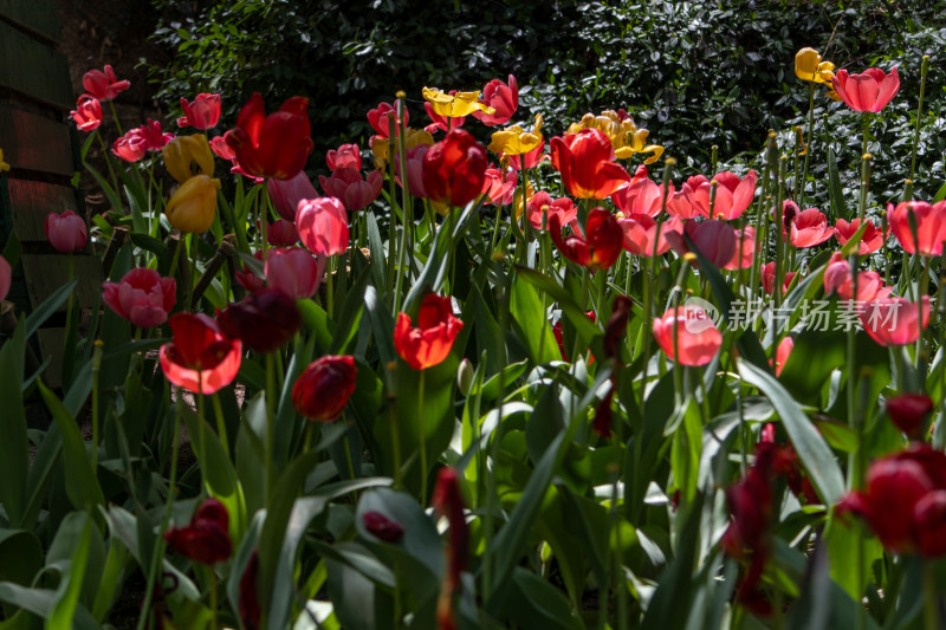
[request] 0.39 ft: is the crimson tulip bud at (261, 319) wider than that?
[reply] No
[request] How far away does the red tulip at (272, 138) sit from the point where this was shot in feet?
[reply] 4.5 ft
